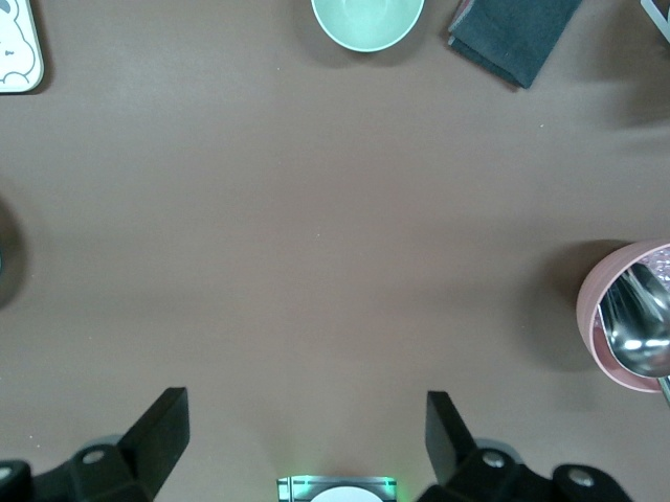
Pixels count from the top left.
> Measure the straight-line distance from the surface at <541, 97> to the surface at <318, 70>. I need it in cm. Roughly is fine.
approx 27 cm
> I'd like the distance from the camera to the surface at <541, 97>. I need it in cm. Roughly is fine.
49 cm or so.
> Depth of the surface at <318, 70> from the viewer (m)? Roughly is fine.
Roughly 0.49 m from the viewpoint.
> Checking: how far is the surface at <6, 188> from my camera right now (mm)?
534 mm or so.
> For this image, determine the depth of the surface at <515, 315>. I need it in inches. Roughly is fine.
I'd estimate 23 in.
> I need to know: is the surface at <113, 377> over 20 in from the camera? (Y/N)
Y
